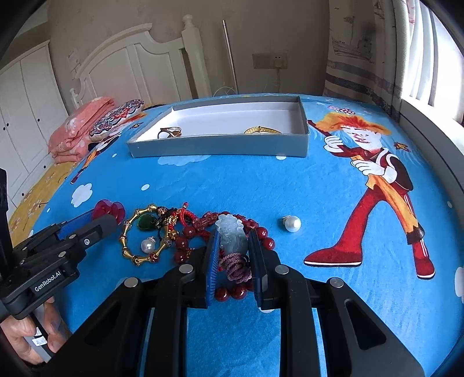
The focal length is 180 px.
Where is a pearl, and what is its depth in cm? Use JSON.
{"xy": [292, 223], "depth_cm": 14.1}
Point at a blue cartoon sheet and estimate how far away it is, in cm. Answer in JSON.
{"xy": [379, 220], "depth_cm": 13.2}
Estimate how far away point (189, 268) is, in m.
0.074
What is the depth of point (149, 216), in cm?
17.8
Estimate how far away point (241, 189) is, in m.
0.193
